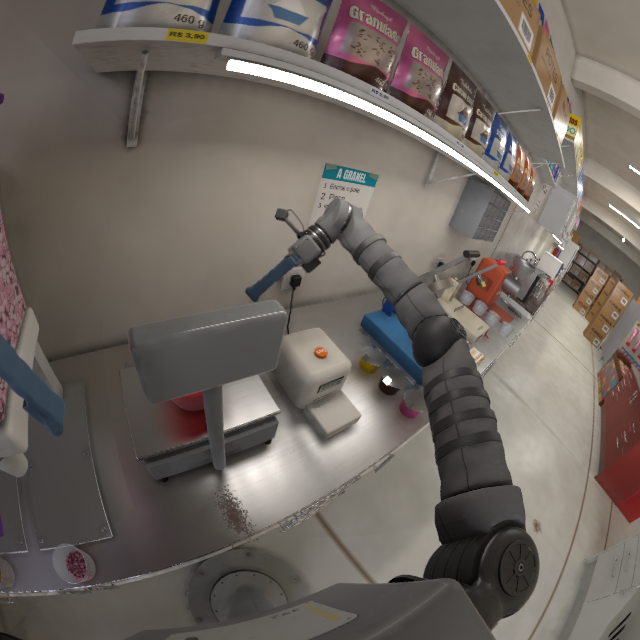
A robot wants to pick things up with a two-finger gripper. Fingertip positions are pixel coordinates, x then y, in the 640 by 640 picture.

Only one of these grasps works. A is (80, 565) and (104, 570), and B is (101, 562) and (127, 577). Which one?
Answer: A

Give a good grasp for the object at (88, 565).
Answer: [[89, 585], [90, 546]]

